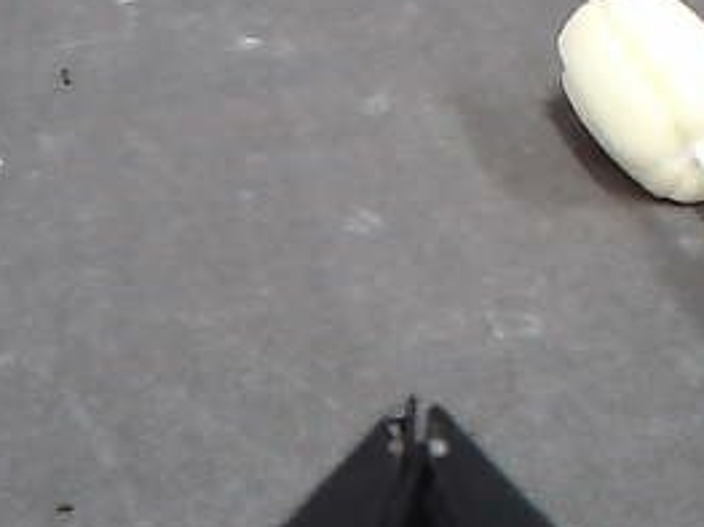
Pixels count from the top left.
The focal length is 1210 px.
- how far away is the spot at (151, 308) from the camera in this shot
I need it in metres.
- 0.367 m
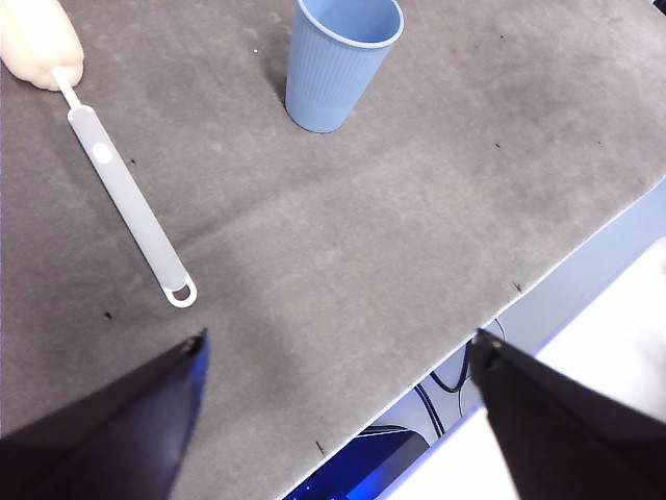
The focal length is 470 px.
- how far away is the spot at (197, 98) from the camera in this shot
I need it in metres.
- 0.406 m
